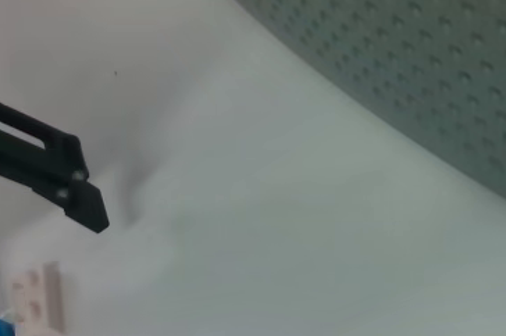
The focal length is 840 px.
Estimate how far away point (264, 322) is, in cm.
30.4
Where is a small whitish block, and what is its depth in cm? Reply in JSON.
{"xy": [36, 303], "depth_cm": 33.7}
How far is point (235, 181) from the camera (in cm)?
33.7
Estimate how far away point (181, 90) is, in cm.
37.1
